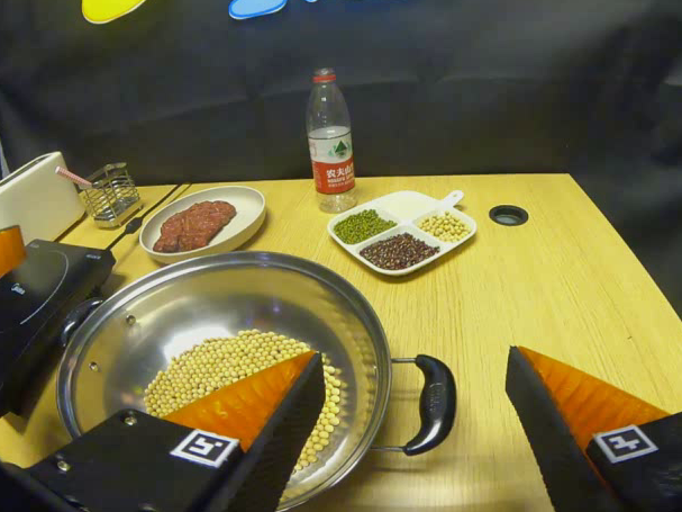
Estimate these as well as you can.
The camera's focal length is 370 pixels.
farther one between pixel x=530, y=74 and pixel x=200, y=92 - pixel x=200, y=92
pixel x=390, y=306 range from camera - 14 in
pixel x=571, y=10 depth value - 13 in
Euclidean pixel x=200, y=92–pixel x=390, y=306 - 21 in
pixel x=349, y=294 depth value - 11 in
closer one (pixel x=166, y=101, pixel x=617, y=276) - pixel x=617, y=276
